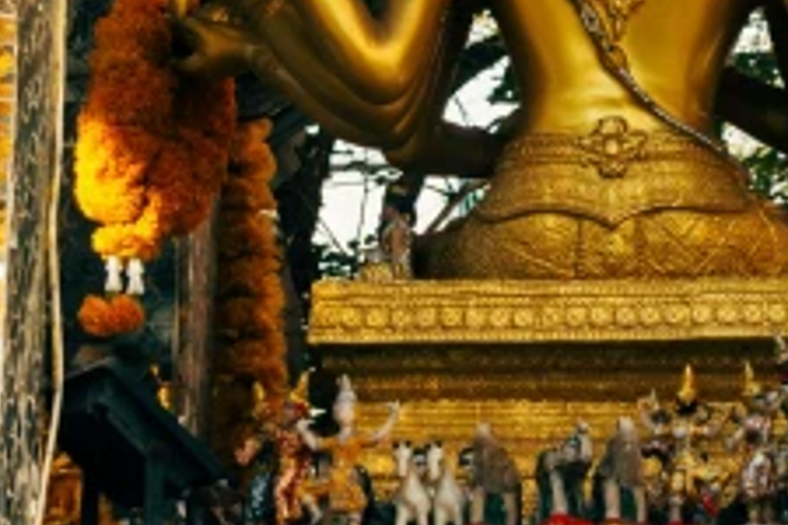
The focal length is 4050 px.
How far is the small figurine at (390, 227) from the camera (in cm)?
1110.9
